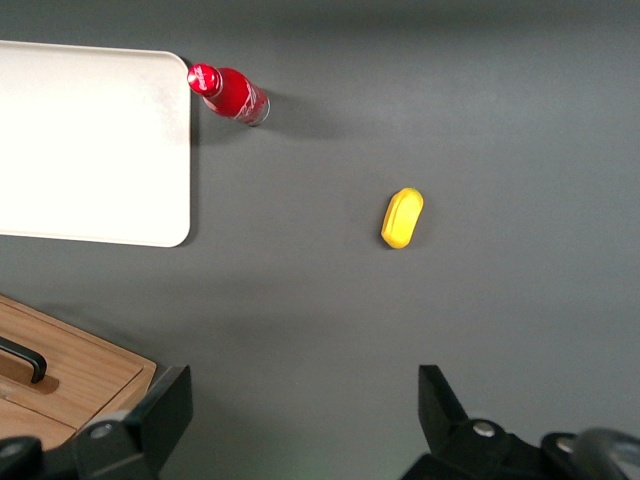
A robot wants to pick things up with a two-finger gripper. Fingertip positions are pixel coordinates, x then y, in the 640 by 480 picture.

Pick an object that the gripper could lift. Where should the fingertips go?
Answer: [[379, 209], [417, 223]]

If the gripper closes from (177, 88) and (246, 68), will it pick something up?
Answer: Yes

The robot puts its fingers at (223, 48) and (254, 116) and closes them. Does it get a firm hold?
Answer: No

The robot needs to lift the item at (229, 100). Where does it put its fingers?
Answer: [[205, 119], [235, 59]]

